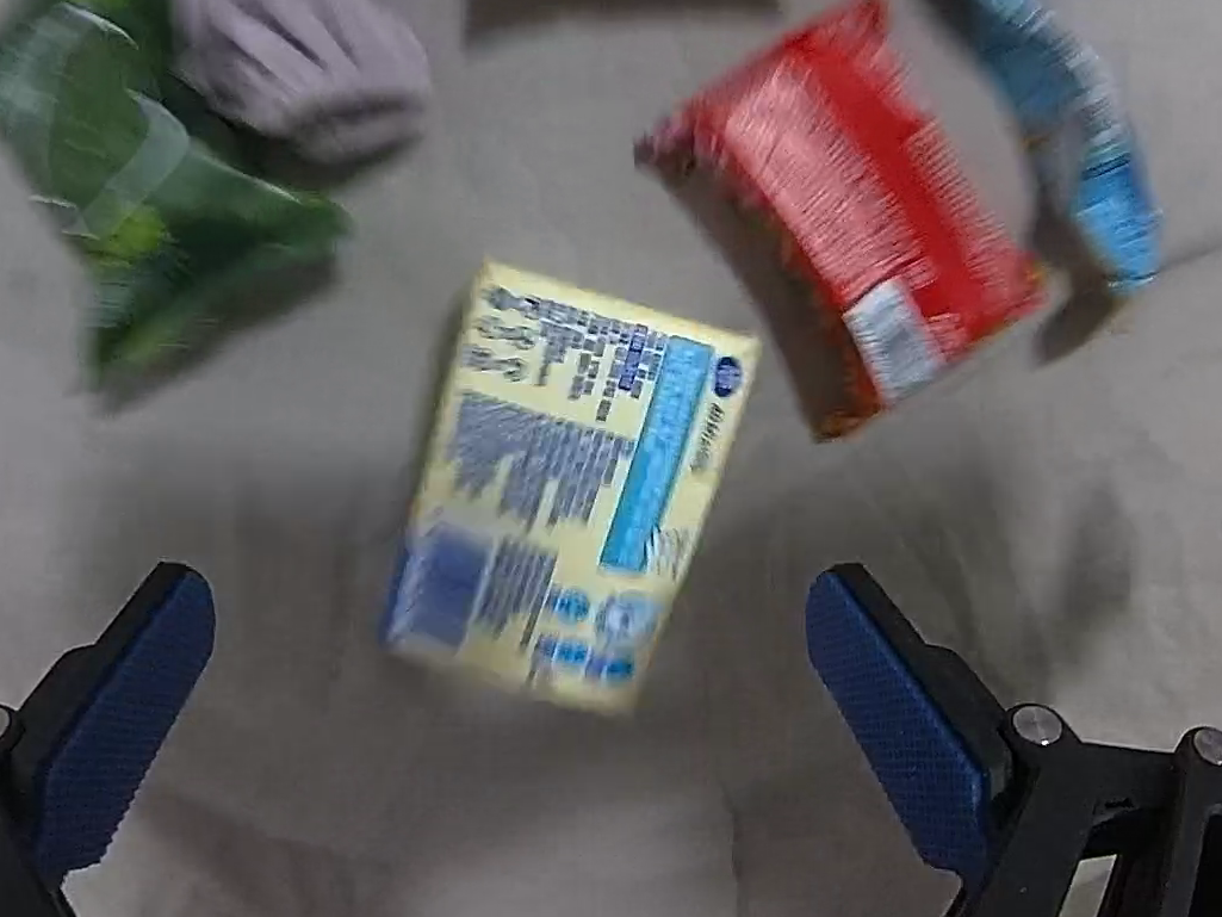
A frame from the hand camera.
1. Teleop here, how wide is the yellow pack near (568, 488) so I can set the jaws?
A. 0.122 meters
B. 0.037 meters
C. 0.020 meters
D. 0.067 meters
D
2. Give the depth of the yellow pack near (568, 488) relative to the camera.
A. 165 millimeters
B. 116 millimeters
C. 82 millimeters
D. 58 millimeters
A
